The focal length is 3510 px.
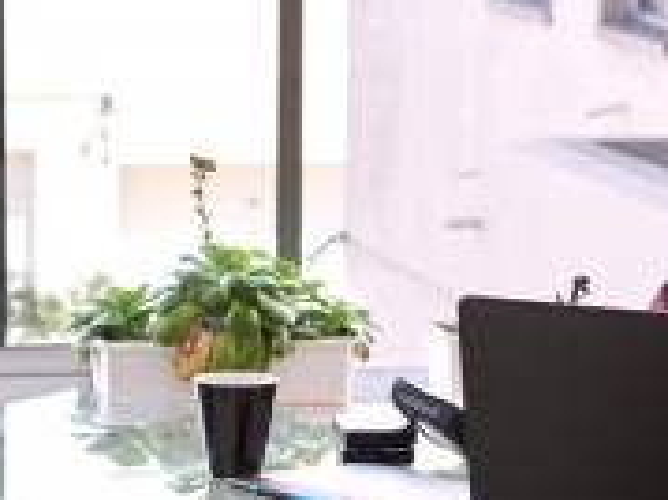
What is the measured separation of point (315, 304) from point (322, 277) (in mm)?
171

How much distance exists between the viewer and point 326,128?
4.73m

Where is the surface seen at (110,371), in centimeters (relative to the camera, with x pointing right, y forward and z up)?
(-25, 399, -14)

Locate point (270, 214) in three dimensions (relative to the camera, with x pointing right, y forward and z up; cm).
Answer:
(-9, 475, 5)

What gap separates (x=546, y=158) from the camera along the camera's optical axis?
213 inches

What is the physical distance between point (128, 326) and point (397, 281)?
89 centimetres

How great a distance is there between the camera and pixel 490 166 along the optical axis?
17.0 ft

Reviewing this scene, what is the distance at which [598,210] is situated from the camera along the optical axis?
5.12m

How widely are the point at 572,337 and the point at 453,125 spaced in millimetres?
2215

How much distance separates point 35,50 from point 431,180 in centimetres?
59

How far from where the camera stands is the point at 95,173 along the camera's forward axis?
197 inches

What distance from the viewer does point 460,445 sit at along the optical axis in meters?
3.29

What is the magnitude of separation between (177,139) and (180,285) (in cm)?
116

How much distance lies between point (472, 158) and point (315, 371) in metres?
0.99

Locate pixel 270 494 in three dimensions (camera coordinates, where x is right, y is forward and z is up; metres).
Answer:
(-0.06, 3.22, -0.22)

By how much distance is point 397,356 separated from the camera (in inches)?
193

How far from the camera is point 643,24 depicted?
5.54m

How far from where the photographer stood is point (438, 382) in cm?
429
